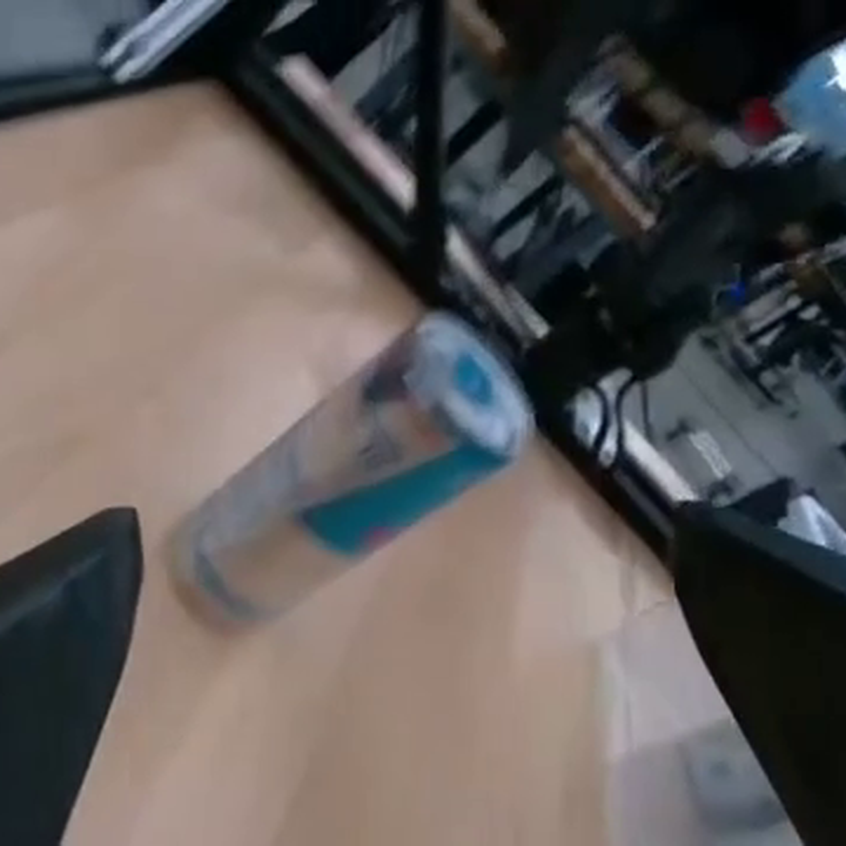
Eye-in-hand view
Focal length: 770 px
Relative to the gripper, how far over to the left or right is the blue-marked soda can @ <421, 424> in m? Leave out the unit. Count right as positive. Answer: 0.016
Is the gripper going to be short of the blue-marked soda can @ <421, 424> even after moving 0.05 metres in the direction it points? Answer: yes
